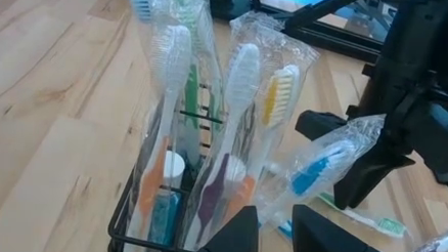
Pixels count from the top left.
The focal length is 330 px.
The arm's lateral step to align the jaws with the toothbrush at 241,83 is thirteen millimetres left.
Moving straight along its axis, the tool tip reaches the level of the toothbrush at 241,83 after fifty-nine millimetres.
To face the toothbrush at 241,83 head-on, the arm should shift in its camera frame up.
